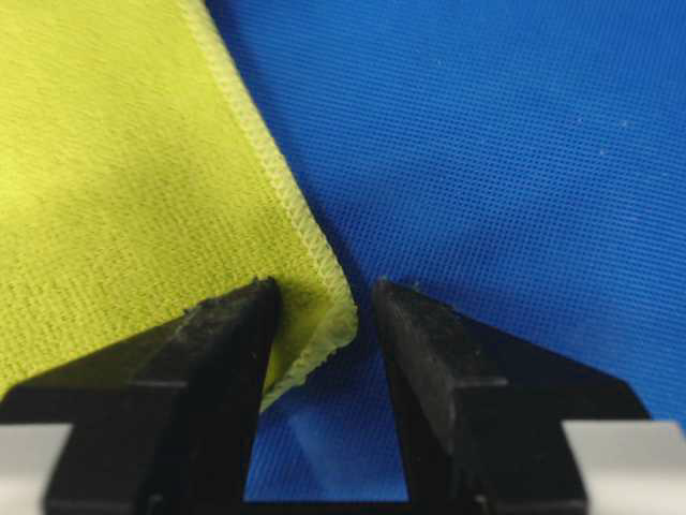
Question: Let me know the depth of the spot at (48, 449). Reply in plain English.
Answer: Seen from the camera, the spot at (48, 449) lies at a depth of 7.7 centimetres.

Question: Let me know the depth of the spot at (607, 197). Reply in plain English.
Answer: Seen from the camera, the spot at (607, 197) lies at a depth of 16.6 centimetres.

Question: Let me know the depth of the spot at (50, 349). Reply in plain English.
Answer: Seen from the camera, the spot at (50, 349) lies at a depth of 15.0 centimetres.

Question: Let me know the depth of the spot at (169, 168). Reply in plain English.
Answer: Seen from the camera, the spot at (169, 168) lies at a depth of 16.0 centimetres.

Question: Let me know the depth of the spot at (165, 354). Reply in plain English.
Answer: Seen from the camera, the spot at (165, 354) lies at a depth of 9.8 centimetres.

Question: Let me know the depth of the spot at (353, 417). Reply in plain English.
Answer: Seen from the camera, the spot at (353, 417) lies at a depth of 15.8 centimetres.

